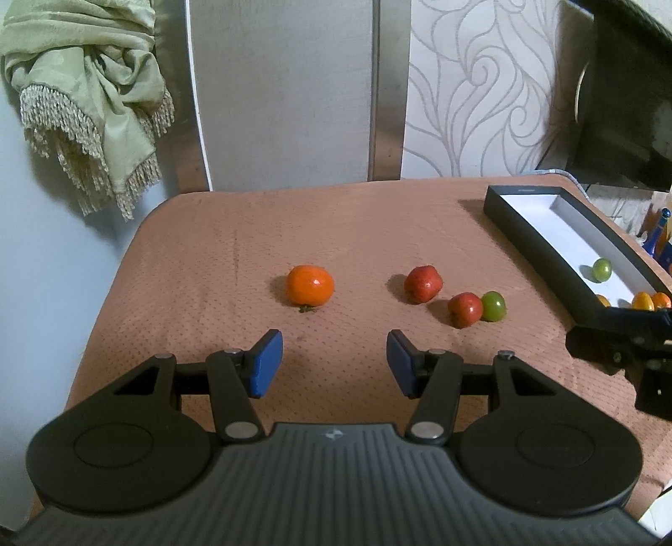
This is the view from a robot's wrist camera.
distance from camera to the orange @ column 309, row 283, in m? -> about 0.26 m
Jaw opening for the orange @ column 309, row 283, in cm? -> about 4 cm
